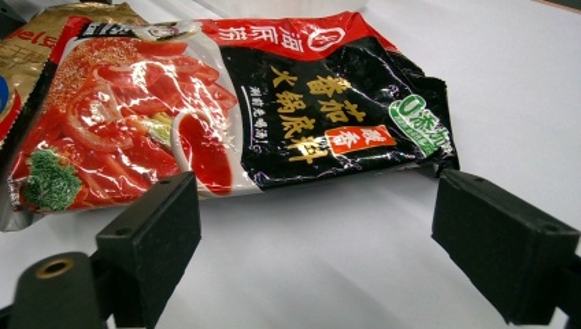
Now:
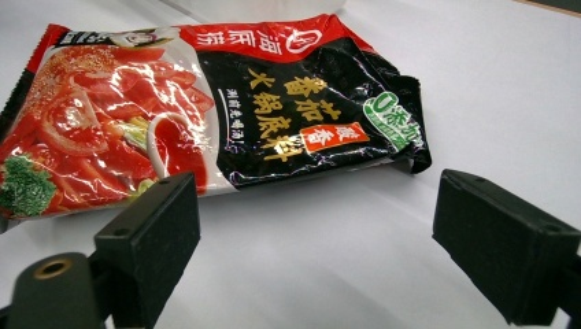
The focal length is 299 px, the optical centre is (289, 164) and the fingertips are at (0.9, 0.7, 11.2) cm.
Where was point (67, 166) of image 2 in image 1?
[93, 161]
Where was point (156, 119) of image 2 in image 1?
[180, 116]
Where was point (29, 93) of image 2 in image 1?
[52, 85]
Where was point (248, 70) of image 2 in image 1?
[271, 67]
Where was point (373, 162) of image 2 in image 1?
[399, 166]
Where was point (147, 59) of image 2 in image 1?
[170, 53]
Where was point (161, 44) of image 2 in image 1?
[183, 38]
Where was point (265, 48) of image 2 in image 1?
[287, 45]
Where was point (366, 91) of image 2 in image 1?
[392, 93]
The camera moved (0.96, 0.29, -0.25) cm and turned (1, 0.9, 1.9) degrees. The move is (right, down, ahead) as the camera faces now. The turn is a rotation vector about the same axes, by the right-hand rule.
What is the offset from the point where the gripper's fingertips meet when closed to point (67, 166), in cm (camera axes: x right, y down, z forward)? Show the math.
Same point in image 1: (93, 161)
Lens distortion: small
Corrected for the turn = (93, 161) rotated by (-1, -0.9, -1.9) degrees = (86, 173)
Parallax in x = 86 - 67 = 19 px
Pixels from centre = 86 - 289 = -203 px
Depth = (focal length × move right - pixels from centre × move ahead) / parallax = (299 × 0.96 - (-203) × (-0.25)) / 19 = (287.04 - 50.75) / 19 = 236.29 / 19 = 12.4 cm
Right of the camera = (x - centre x) × depth / focal length = (67 - 289) × 12.4 / 299 = -9.2 cm
Down from the camera = (y - centre y) × depth / focal length = (166 - 164) × 12.4 / 299 = 0.1 cm
Offset = (right, down, depth) - fingertips = (-9.2, 0.1, 12.4) - (0.9, 0.7, 11.2) = (-10.1, -0.6, 1.2) cm
Is that point where the fingertips would close? no
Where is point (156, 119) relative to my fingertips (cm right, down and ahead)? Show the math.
Same point in image 1: (180, 116)
Lens distortion: small
Corrected for the turn = (180, 116) rotated by (-1, -0.9, -1.9) degrees = (173, 125)
Parallax in x = 173 - 156 = 17 px
Pixels from centre = 173 - 289 = -116 px
Depth = (focal length × move right - pixels from centre × move ahead) / parallax = (299 × 0.96 - (-116) × (-0.25)) / 17 = (287.04 - 29) / 17 = 258.04 / 17 = 15.2 cm
Right of the camera = (x - centre x) × depth / focal length = (156 - 289) × 15.2 / 299 = -6.8 cm
Down from the camera = (y - centre y) × depth / focal length = (119 - 164) × 15.2 / 299 = -2.3 cm
Offset = (right, down, depth) - fingertips = (-6.8, -2.3, 15.2) - (0.9, 0.7, 11.2) = (-7.7, -3.0, 4.0) cm
Is that point where the fingertips would close? no
